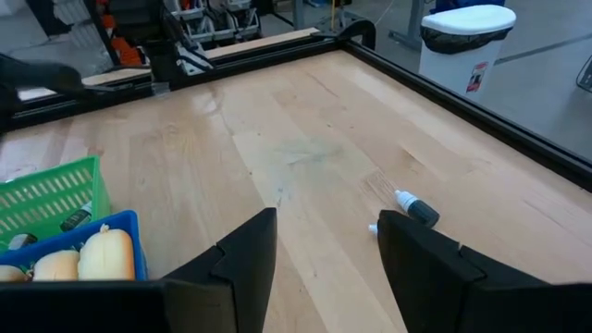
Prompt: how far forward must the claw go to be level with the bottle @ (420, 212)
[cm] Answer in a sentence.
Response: The axial distance from the jaws to the bottle @ (420, 212) is 15.3 centimetres.

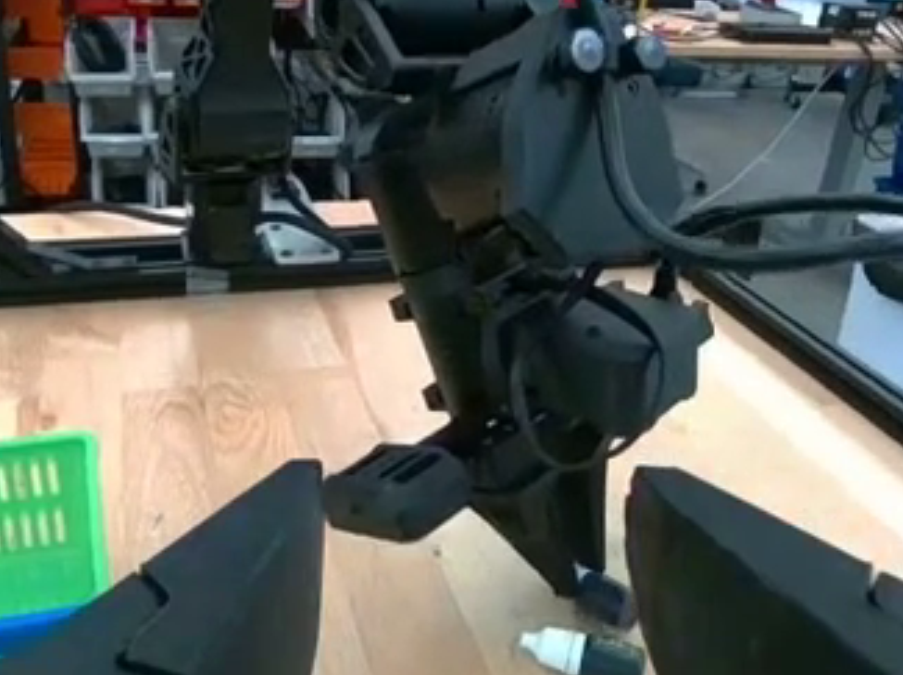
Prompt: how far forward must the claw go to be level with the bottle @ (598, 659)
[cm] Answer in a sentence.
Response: The axial distance from the jaws to the bottle @ (598, 659) is 19.1 centimetres.

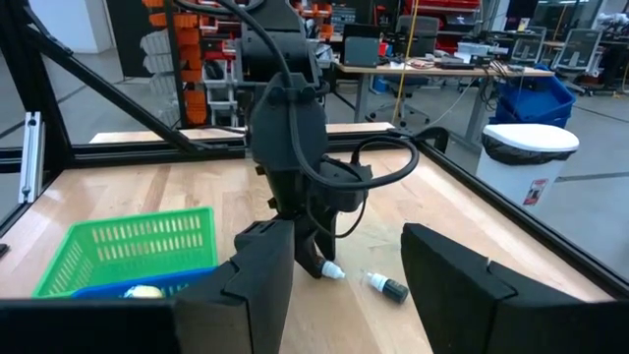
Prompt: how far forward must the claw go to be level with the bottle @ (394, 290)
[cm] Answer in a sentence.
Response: The axial distance from the jaws to the bottle @ (394, 290) is 18.8 centimetres.

